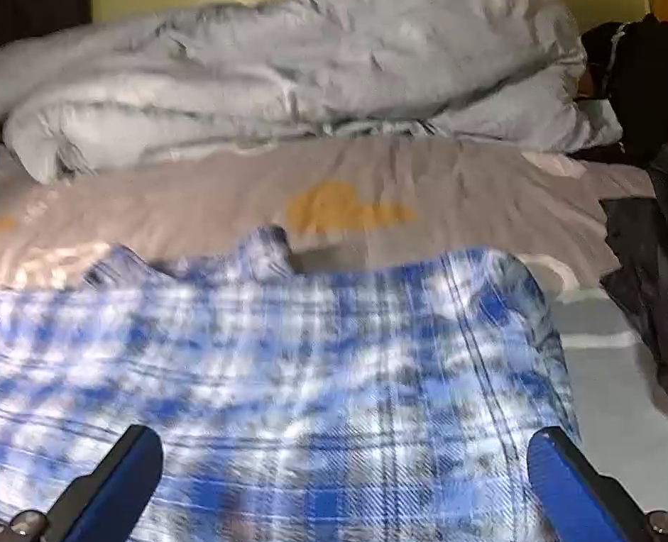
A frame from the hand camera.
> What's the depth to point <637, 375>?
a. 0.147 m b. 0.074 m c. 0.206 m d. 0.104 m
c. 0.206 m
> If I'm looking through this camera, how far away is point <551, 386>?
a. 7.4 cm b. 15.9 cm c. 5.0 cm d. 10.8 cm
b. 15.9 cm
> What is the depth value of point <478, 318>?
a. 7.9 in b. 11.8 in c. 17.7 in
a. 7.9 in
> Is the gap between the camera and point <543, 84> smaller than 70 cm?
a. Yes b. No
a. Yes
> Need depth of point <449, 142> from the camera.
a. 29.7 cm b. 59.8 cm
b. 59.8 cm
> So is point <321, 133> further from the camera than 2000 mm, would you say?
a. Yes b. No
b. No
